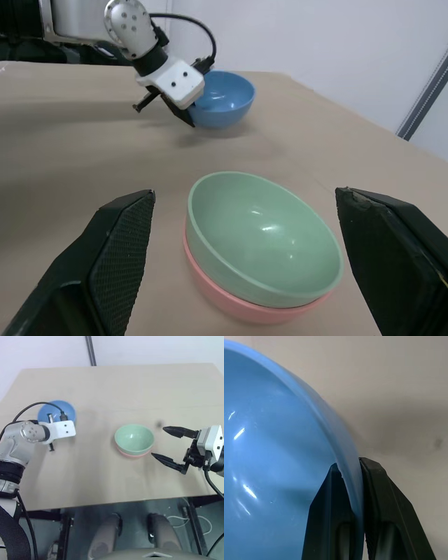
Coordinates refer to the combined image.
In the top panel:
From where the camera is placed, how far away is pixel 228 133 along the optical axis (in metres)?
0.467

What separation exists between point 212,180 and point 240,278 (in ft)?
0.346

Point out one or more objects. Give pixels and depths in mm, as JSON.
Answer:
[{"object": "blue bowl", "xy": [222, 97], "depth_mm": 506}]

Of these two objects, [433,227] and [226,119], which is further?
[226,119]

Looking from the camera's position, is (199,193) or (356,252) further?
(199,193)

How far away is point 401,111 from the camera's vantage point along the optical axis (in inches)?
32.02

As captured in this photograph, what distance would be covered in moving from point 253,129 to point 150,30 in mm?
247

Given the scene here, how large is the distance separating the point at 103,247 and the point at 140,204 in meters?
0.025

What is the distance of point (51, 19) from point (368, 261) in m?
0.330

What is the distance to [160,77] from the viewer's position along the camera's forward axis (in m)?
0.345

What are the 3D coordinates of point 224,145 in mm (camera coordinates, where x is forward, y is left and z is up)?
(428, -6, 34)

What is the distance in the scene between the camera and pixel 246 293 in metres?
0.172

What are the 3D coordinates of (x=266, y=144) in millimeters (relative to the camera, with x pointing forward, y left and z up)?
(468, -79, 40)

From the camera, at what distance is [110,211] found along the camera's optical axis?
0.247 ft

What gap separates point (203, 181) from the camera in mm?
242

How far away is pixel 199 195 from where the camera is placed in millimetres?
243

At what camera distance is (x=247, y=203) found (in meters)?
0.282

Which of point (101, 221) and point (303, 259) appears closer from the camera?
point (101, 221)
